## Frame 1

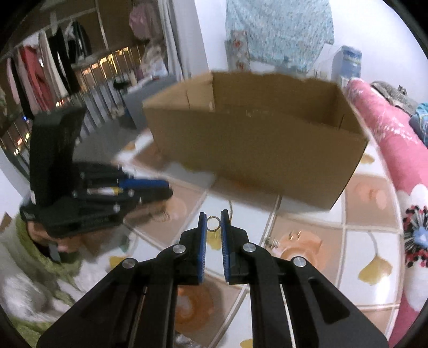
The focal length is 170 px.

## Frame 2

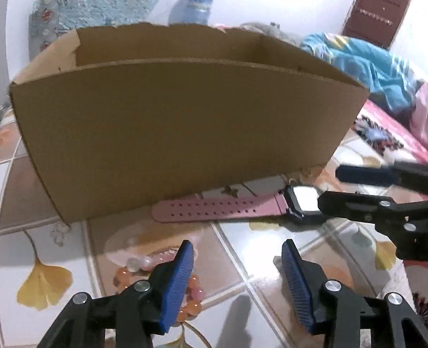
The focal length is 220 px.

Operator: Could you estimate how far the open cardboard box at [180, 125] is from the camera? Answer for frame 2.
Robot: Along the camera's viewing axis, the open cardboard box at [180, 125] is 5 inches out.
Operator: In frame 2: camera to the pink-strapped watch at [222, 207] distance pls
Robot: The estimated depth of the pink-strapped watch at [222, 207] from the camera is 7 inches.
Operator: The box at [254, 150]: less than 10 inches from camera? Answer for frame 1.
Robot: yes
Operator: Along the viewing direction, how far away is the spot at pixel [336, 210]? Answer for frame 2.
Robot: The estimated depth of the spot at pixel [336, 210] from the camera is 5 inches.
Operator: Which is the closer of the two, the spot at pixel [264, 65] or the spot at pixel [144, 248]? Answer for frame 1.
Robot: Comparing the spot at pixel [264, 65] with the spot at pixel [144, 248], the nearer to the camera is the spot at pixel [144, 248].
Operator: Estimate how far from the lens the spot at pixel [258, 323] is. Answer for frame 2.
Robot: The spot at pixel [258, 323] is at a depth of 5 inches.
